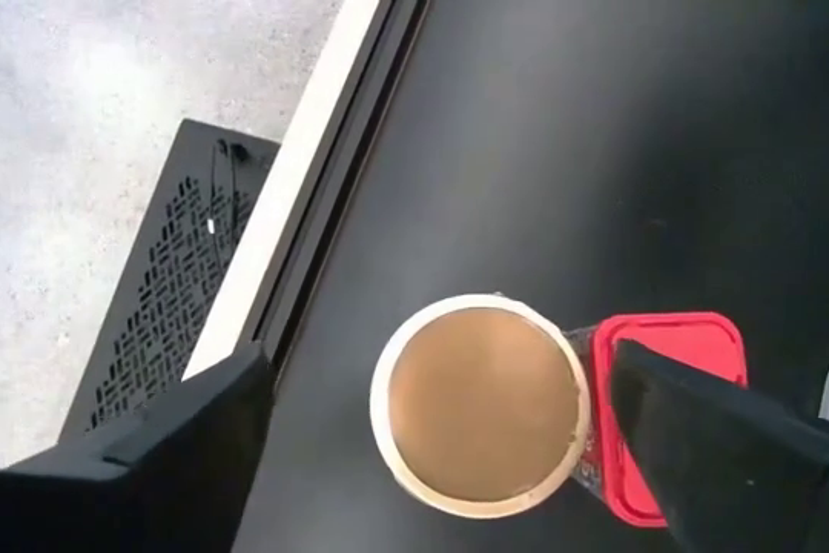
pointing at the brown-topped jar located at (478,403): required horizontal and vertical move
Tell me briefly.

Roughly 0.4 inches right and 0.4 inches down.

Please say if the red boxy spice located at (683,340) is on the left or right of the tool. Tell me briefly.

Should be right.

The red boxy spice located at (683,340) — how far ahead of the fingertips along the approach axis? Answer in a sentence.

It's 1.9 inches.

